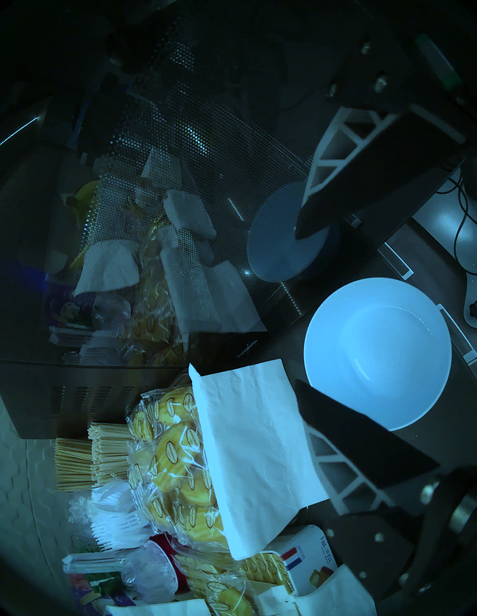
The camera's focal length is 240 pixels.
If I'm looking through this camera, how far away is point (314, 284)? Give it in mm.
~265 mm
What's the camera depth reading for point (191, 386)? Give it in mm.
~285 mm
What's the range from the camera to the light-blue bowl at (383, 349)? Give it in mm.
~204 mm
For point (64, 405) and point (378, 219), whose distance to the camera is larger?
point (64, 405)
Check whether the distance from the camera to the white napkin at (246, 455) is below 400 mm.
yes
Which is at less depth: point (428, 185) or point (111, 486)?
point (428, 185)
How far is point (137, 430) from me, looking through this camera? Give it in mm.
~306 mm
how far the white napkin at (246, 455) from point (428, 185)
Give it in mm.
~297 mm
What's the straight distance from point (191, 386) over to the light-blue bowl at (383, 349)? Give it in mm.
~215 mm
